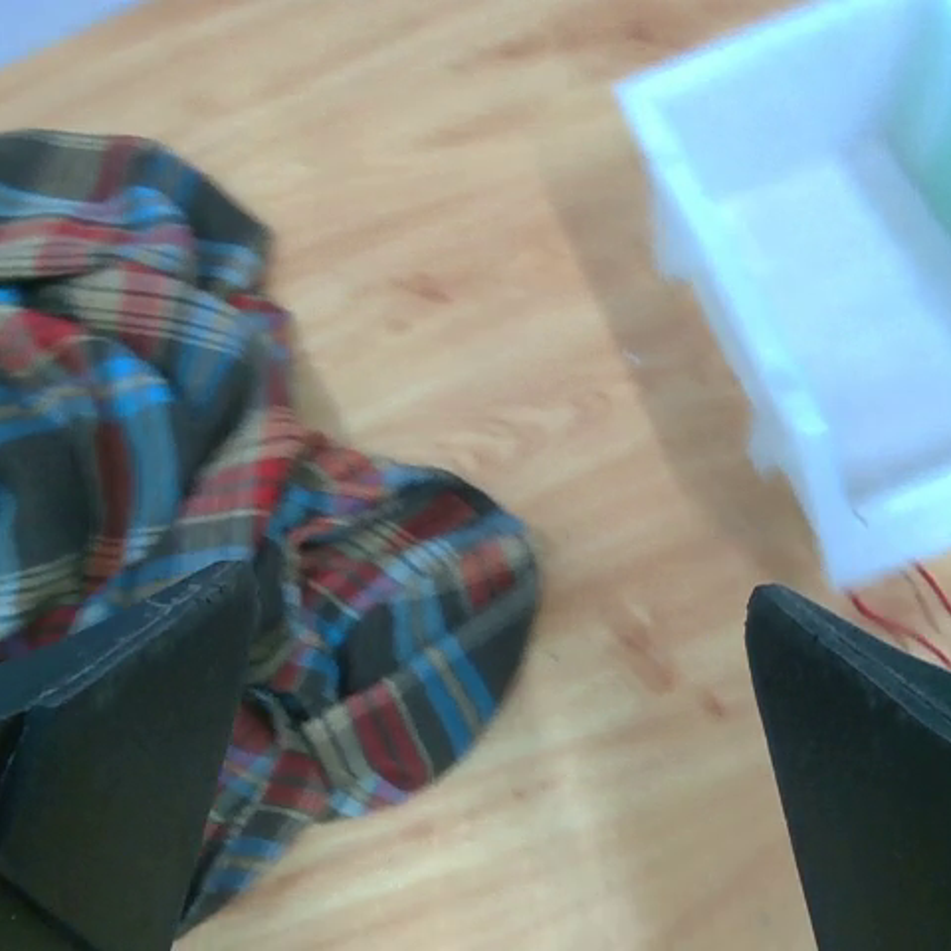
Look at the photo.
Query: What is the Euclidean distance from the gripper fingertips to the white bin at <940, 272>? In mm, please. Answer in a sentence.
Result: The separation between the fingertips and the white bin at <940, 272> measures 269 millimetres.
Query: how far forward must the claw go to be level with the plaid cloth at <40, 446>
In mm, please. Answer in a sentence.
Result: For the fingertips to be even with the plaid cloth at <40, 446>, the arm must advance 112 millimetres.
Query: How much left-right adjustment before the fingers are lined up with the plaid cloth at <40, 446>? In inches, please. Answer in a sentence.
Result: The horizontal offset in the image from the tool tip to the plaid cloth at <40, 446> is 6.3 inches to the left.
